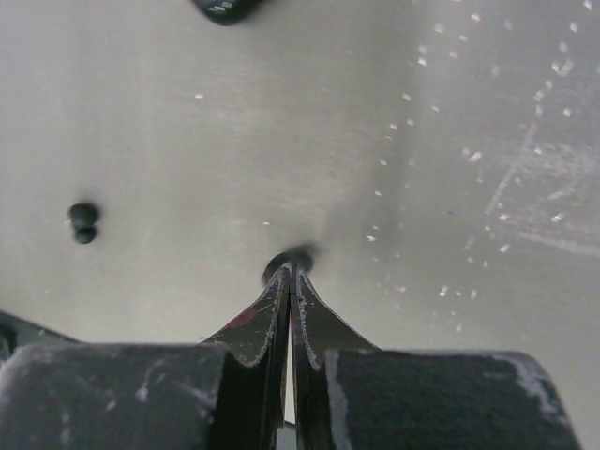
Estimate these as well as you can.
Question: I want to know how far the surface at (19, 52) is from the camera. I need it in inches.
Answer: 8.7

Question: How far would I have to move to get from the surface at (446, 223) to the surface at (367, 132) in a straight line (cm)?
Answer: 5.3

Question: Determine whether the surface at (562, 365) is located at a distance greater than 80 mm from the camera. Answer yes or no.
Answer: Yes.

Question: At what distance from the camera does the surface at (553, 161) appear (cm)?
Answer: 13.9

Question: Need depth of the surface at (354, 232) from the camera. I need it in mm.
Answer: 177

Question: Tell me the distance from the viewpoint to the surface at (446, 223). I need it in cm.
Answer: 16.0

